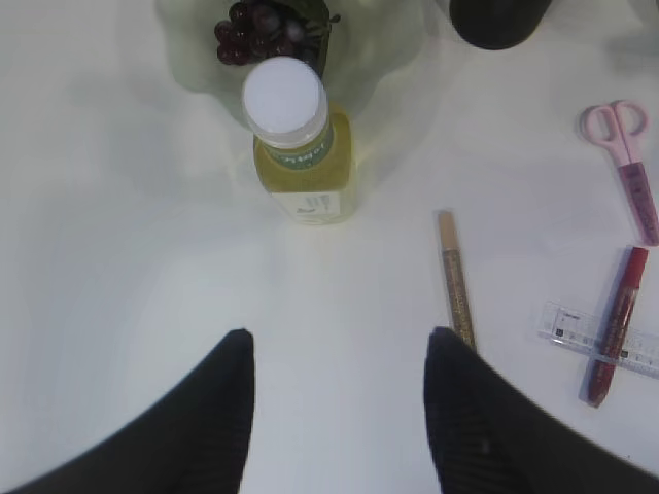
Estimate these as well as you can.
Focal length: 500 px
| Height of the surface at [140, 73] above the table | 0.0 inches. |
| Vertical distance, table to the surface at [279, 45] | 2.5 inches. |
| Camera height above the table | 16.7 inches. |
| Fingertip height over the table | 11.9 inches. |
